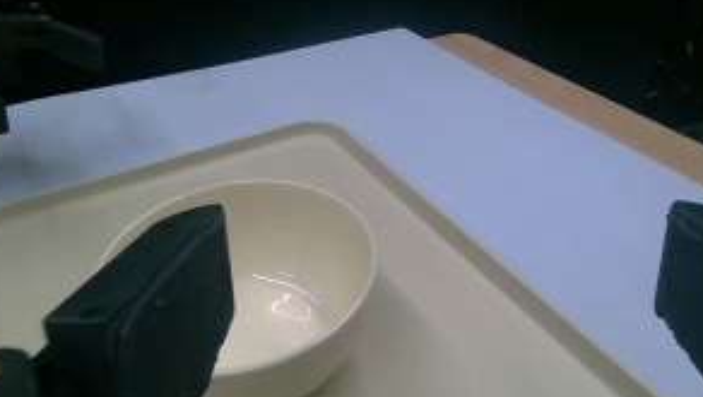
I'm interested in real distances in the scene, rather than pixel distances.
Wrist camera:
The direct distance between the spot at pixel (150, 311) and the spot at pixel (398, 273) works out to 25.7 cm.
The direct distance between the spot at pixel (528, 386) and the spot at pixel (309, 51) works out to 46.4 cm.
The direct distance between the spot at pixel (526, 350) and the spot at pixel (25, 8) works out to 40.0 cm.
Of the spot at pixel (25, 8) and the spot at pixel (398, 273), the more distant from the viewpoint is the spot at pixel (25, 8).
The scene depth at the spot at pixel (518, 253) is 32.8 cm.
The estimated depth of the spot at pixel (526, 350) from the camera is 26.6 cm.
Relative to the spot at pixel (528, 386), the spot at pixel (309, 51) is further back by 35.9 cm.
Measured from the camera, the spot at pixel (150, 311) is 6.6 cm away.
